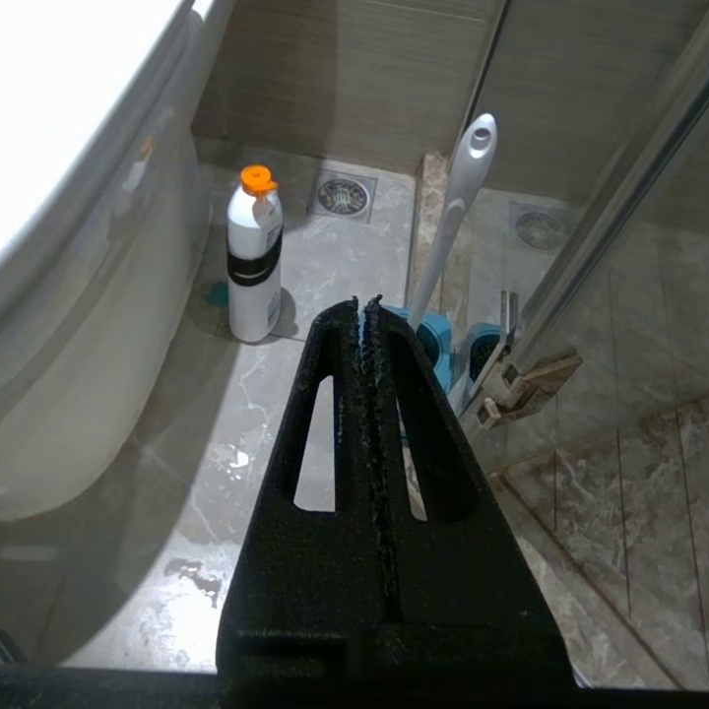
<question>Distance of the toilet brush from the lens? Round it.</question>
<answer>approx. 45 cm</answer>
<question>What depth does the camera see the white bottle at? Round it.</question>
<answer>approx. 65 cm</answer>
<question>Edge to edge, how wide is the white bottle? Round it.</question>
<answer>approx. 6 cm</answer>
